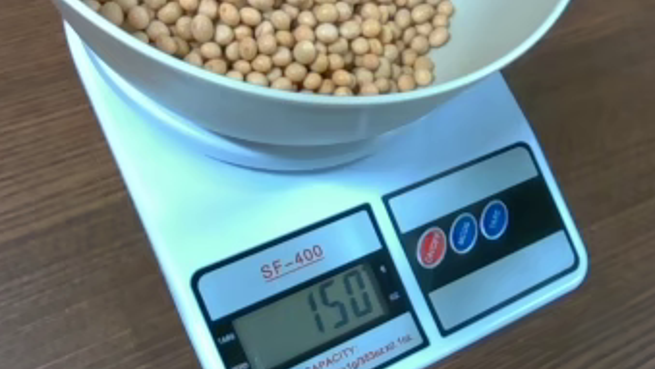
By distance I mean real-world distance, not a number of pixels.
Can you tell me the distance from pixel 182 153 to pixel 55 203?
0.051 m

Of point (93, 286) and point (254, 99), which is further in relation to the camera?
point (93, 286)

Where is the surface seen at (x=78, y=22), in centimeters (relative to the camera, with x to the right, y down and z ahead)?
(-5.7, -3.7, 15.1)

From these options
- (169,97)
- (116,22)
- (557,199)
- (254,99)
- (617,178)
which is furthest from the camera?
(617,178)

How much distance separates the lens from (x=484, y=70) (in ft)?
0.516

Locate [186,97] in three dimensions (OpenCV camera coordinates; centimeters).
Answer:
(-3.4, -2.1, 16.1)

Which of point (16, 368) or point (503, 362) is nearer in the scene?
point (16, 368)

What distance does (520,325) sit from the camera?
24.4 centimetres

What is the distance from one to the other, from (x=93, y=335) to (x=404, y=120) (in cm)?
12.8

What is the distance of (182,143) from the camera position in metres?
0.221

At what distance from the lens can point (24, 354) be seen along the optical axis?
0.210 m

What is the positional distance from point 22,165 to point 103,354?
7.4 cm

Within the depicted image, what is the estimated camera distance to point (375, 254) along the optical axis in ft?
0.733

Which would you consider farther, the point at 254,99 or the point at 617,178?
the point at 617,178

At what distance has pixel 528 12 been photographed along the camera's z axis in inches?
7.26

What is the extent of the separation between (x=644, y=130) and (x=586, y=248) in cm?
7.2

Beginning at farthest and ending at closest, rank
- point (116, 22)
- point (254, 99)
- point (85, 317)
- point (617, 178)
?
point (617, 178), point (85, 317), point (116, 22), point (254, 99)

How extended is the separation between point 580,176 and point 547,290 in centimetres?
6.6

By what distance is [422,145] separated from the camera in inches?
9.38

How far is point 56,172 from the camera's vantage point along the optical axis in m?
0.234

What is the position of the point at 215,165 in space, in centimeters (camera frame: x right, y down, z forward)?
(-3.8, -0.6, 22.0)

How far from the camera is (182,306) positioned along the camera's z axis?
205 millimetres

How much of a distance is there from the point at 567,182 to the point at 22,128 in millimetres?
220
